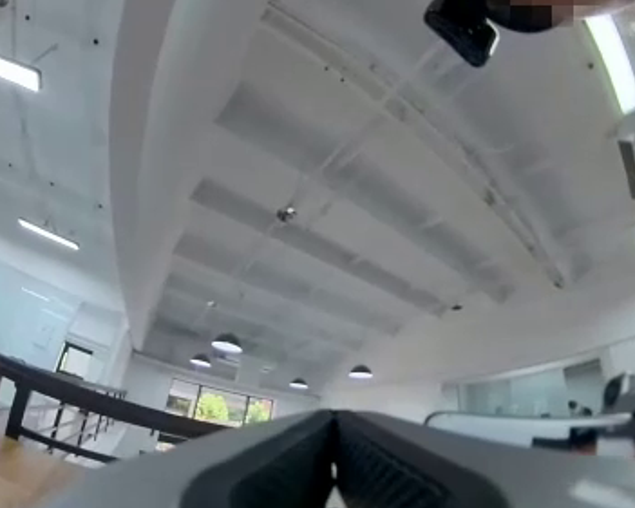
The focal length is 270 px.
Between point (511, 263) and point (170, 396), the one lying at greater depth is point (170, 396).
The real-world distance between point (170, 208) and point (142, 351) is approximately 4.4 m.
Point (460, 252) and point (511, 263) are 0.9 m apart.
